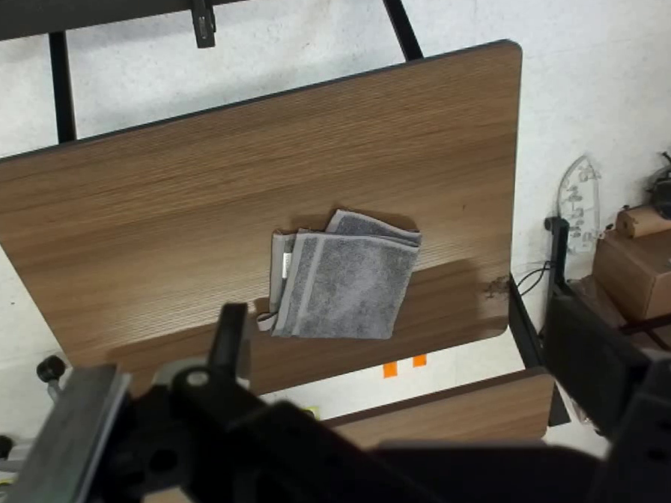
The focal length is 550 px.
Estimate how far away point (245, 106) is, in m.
0.598
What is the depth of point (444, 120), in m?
0.640
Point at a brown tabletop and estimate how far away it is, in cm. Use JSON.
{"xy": [165, 206], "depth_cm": 65.3}
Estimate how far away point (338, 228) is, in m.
0.702
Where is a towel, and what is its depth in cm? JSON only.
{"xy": [352, 286], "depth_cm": 75.8}
